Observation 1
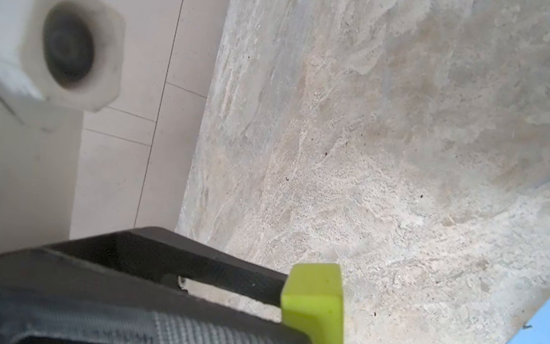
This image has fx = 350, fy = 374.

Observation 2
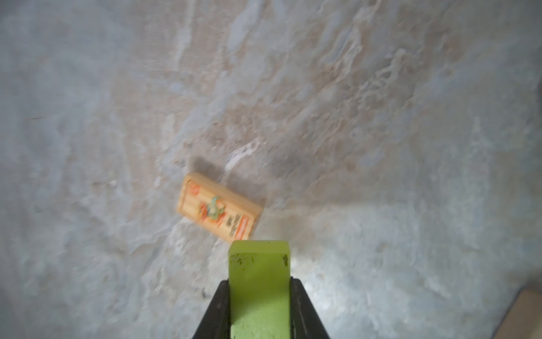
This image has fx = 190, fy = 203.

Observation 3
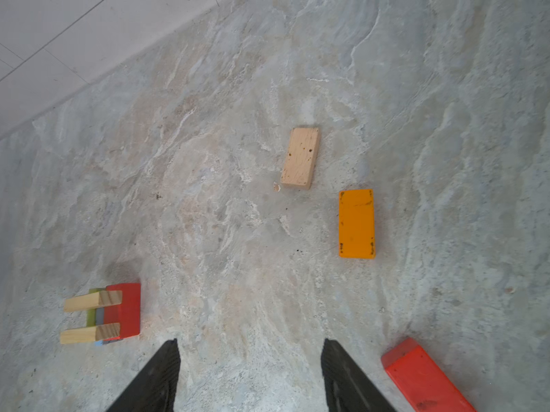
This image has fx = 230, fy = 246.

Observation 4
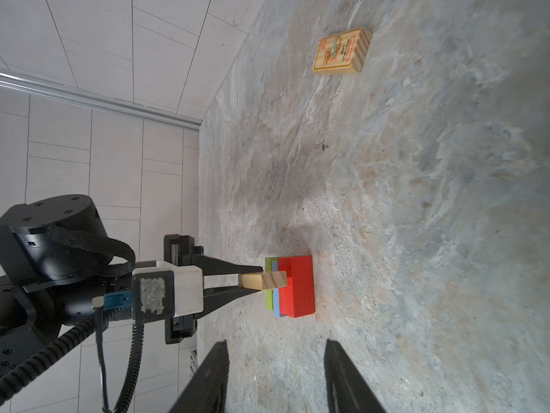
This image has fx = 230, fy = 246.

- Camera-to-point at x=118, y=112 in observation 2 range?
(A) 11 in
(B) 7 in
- B
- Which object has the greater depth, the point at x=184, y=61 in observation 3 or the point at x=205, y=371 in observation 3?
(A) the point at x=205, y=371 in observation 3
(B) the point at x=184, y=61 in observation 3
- B
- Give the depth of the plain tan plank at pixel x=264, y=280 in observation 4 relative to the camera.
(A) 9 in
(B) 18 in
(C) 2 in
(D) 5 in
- A
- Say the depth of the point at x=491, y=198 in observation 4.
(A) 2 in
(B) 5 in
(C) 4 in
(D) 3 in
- B
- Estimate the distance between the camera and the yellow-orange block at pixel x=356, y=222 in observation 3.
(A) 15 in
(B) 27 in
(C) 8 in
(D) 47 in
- C
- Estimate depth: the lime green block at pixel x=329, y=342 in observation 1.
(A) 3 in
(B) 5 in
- A
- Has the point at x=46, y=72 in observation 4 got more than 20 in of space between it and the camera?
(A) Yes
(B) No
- A
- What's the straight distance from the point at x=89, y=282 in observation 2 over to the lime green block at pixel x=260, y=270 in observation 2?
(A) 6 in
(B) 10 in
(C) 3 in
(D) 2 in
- B
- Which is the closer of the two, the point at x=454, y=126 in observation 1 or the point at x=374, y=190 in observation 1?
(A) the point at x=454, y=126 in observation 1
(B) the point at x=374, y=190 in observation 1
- A
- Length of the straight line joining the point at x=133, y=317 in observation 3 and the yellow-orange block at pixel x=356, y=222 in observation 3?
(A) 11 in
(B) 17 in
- A
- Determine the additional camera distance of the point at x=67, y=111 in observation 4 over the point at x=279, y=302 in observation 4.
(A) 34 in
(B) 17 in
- B
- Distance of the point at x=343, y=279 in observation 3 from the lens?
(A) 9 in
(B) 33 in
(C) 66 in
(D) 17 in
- A
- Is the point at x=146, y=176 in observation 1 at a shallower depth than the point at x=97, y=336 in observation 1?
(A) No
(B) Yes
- A
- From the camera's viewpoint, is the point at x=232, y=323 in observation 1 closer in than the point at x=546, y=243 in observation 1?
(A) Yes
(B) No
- A
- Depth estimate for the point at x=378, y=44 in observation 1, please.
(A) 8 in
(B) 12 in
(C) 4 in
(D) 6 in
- B
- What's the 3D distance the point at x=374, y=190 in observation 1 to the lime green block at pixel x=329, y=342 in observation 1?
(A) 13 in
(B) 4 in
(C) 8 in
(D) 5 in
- C
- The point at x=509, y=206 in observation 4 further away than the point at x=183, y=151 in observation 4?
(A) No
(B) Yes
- A
